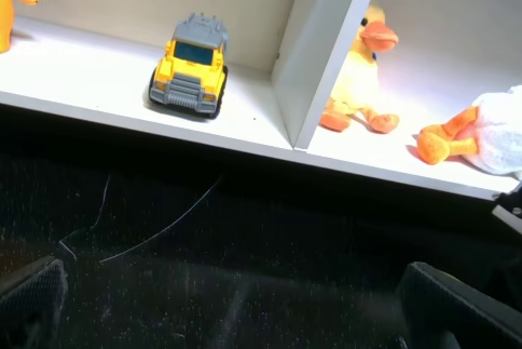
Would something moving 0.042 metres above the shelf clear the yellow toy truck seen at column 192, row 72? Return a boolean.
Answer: False
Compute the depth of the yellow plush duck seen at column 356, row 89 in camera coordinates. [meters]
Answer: Approximately 0.354 metres
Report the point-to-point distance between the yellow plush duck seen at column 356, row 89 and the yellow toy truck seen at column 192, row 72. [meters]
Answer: Approximately 0.179 metres
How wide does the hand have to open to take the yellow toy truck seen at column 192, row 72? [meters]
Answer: Approximately 0.054 metres
